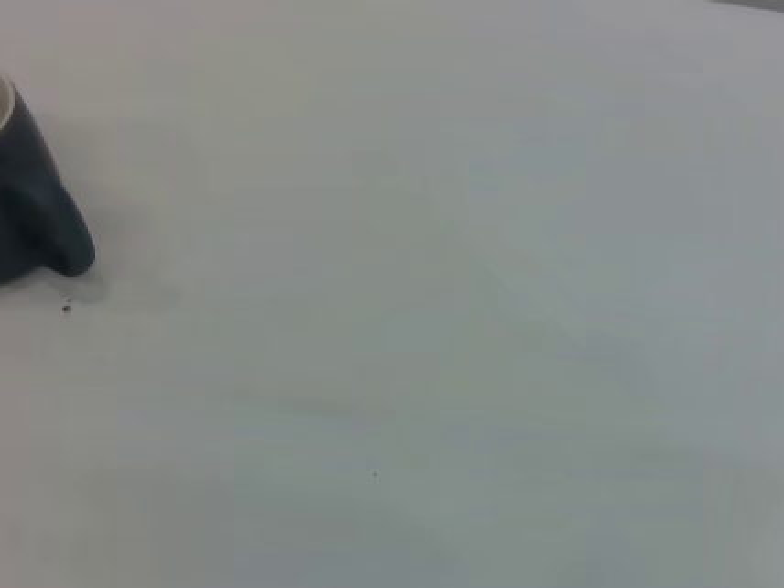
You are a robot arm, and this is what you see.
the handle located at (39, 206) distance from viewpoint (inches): 21
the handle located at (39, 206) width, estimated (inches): 1
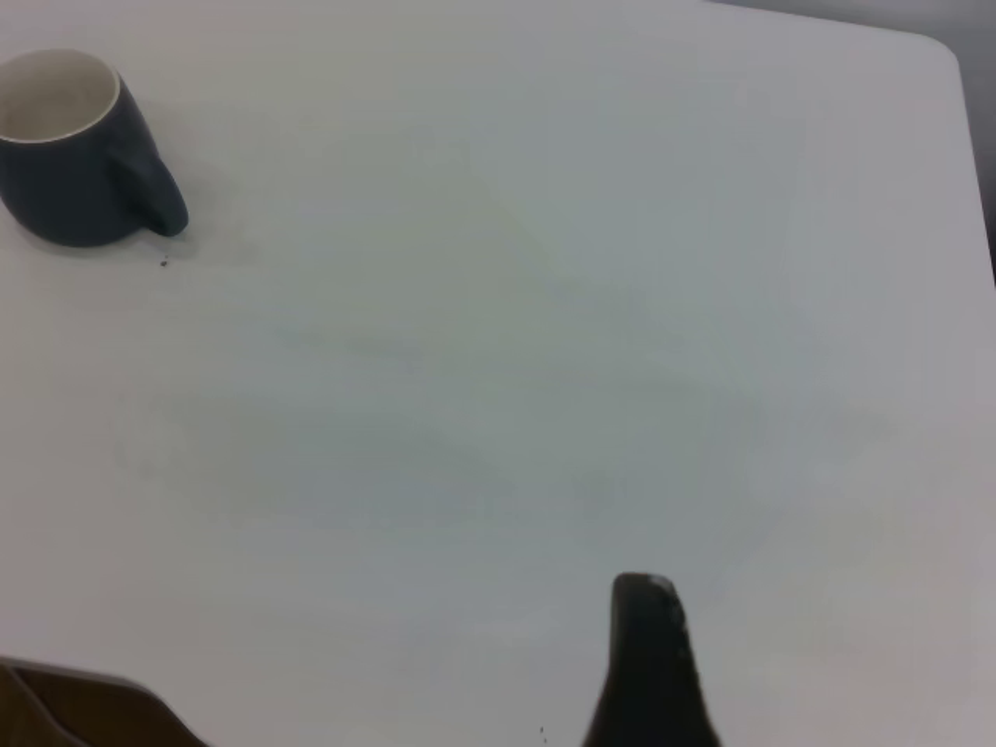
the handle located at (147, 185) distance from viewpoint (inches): 22
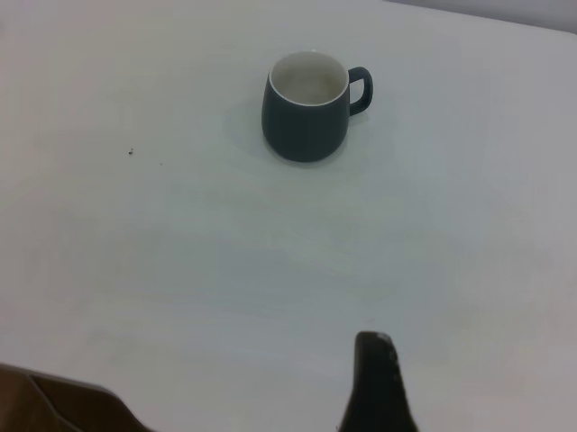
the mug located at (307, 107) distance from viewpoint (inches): 21
